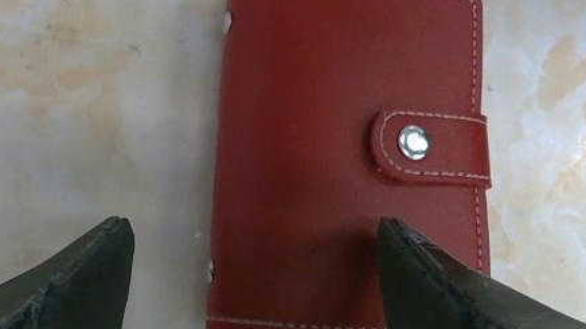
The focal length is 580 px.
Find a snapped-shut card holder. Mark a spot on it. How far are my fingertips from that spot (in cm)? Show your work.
Where the fingertips would meet: pixel (252, 235), depth: about 14.9 cm
Snapped-shut card holder: pixel (351, 140), depth: about 15.9 cm
Ahead = object depth - fingertip depth = 15.9 - 14.9 = 1.0 cm
Right of the fingertips: about 2.7 cm
Down from the fingertips: about -2.5 cm
Total distance = sqrt(ahead^2 + right^2 + down^2) = sqrt(1.0^2 + 2.7^2 + (-2.5)^2) = 3.8 cm
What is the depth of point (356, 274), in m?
0.152
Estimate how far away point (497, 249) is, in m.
0.183
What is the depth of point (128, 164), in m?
0.175
